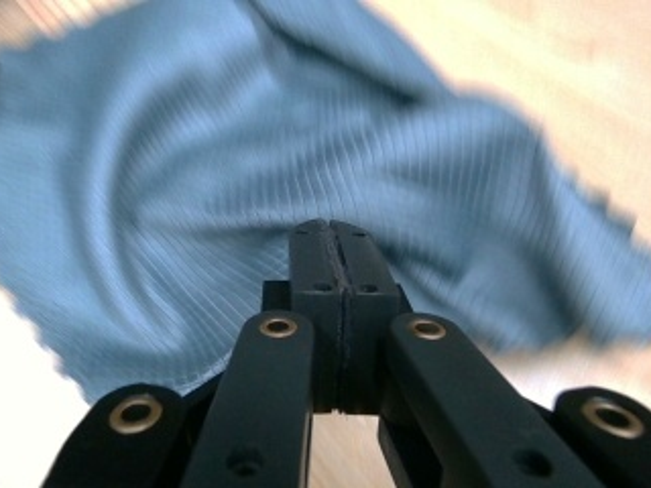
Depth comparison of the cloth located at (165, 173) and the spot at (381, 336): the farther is the cloth located at (165, 173).
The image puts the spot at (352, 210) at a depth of fifteen centimetres.
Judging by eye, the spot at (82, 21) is eighteen centimetres from the camera.
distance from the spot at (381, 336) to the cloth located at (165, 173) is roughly eleven centimetres
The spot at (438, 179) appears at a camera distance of sixteen centimetres.
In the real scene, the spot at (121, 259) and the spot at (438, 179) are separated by eleven centimetres, point to point.
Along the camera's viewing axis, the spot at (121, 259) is fourteen centimetres out.
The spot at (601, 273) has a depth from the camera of thirteen centimetres.
